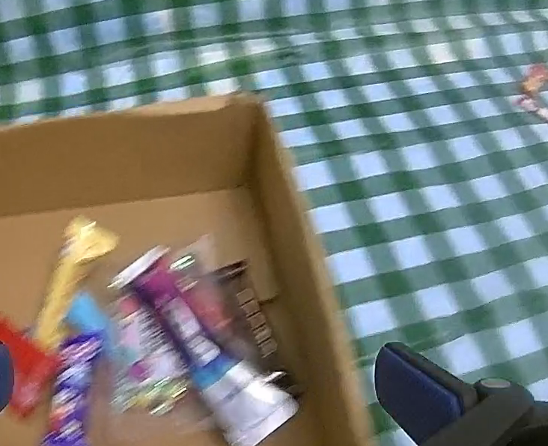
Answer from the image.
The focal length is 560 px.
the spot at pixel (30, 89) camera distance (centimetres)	66.1
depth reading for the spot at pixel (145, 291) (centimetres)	39.2
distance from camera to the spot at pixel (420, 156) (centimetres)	59.2
